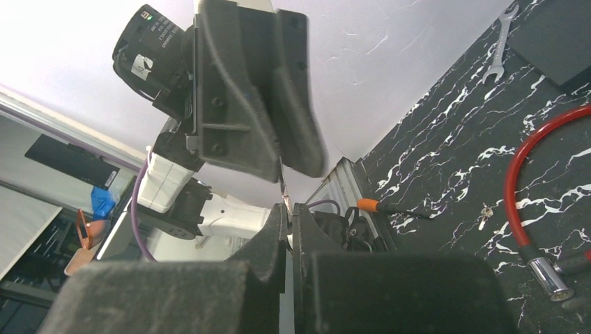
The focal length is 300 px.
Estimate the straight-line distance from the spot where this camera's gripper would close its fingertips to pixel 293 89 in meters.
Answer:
0.071

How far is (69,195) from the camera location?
8.499 ft

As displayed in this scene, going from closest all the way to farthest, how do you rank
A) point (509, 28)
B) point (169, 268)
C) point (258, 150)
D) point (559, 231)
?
point (169, 268) < point (258, 150) < point (559, 231) < point (509, 28)

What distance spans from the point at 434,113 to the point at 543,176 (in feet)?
0.872

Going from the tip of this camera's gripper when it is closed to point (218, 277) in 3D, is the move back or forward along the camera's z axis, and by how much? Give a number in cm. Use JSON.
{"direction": "back", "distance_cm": 11.6}

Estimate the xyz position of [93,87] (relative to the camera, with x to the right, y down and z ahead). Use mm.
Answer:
(-444, -182, 656)

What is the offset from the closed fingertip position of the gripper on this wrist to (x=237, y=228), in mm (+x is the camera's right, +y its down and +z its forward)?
(-93, 83, 371)

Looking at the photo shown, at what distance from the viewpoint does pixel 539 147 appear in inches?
16.39

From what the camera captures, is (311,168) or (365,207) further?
(365,207)

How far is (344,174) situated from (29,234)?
2.873 m

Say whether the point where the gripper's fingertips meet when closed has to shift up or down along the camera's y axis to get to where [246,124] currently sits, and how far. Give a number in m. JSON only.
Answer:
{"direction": "up", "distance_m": 0.043}

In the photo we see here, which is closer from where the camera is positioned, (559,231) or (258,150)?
(258,150)

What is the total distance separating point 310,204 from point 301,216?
76.0 cm

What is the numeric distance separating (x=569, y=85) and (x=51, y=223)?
3.341 m

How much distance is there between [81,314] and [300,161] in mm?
142

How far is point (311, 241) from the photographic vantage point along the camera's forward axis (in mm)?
92

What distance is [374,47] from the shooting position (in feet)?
2.209

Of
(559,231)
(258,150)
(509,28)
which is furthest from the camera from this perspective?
(509,28)

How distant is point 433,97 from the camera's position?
65.1cm

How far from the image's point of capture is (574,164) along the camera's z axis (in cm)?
37.2

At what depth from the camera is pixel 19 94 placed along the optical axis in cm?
65.5

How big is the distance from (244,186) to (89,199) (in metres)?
2.457

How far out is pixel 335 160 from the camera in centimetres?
83.7

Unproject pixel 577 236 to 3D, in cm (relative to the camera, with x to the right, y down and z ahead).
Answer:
(31.7, 7.5, 33.7)

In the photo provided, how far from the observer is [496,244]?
404mm

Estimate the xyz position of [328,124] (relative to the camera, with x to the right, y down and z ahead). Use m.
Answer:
(0.083, -0.117, 0.774)

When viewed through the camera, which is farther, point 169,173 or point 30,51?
point 30,51
